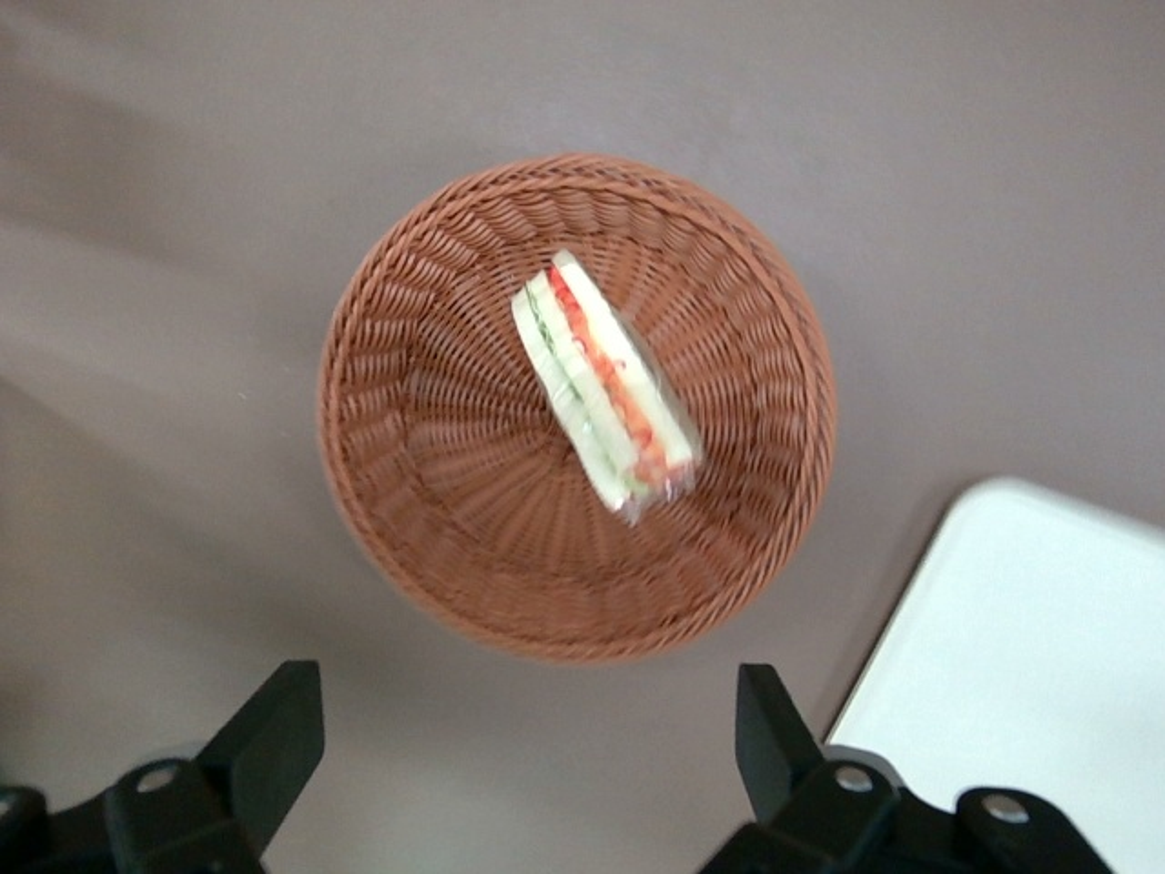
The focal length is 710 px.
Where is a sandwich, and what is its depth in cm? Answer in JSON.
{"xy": [601, 385], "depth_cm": 34.6}
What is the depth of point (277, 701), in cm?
12.8
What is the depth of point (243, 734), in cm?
11.7
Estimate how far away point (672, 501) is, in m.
0.449
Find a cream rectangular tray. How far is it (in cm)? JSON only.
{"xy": [1038, 658], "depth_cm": 47.4}
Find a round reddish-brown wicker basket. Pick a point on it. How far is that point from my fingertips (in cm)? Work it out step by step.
Where the fingertips would meet: pixel (535, 672), depth: about 16.3 cm
Round reddish-brown wicker basket: pixel (437, 494), depth: about 46.0 cm
Forward = object depth - fingertip depth = 46.0 - 16.3 = 29.7 cm
Right of the fingertips: about -8.5 cm
Down from the fingertips: about -2.1 cm
Distance = sqrt(forward^2 + right^2 + down^2) = sqrt(29.7^2 + (-8.5)^2 + (-2.1)^2) = 31.0 cm
